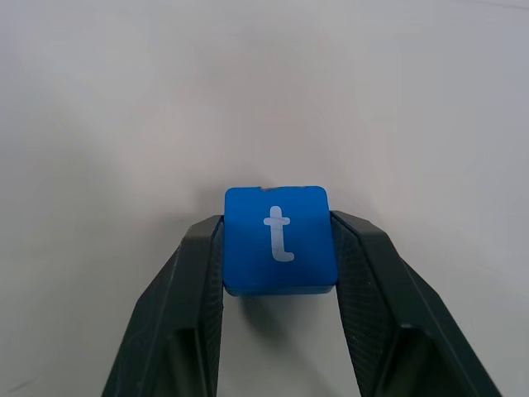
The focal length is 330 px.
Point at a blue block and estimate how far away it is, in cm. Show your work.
Location: (278, 231)
Opposite edges: (280, 188), (280, 294)
Apparent size = 294 - 188 = 106 px
True size: about 3.2 cm
Depth = focal length * true size / apparent size = 330 * 3.2 / 106 = 10.0 cm
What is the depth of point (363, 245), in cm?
7.3
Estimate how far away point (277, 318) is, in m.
0.10
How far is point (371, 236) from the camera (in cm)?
7.5
